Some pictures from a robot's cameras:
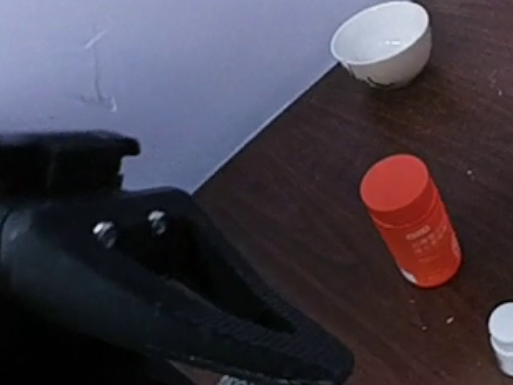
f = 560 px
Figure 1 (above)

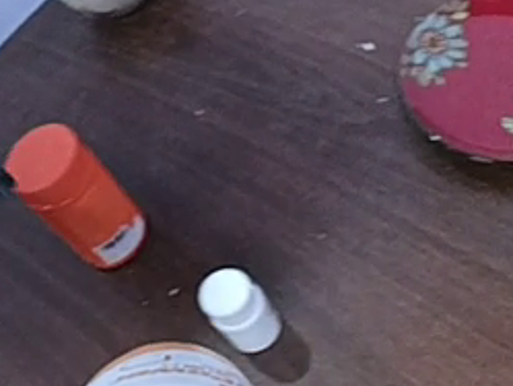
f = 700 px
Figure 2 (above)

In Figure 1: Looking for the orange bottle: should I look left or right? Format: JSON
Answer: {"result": "right"}
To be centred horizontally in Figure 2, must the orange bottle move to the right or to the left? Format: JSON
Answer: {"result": "right"}
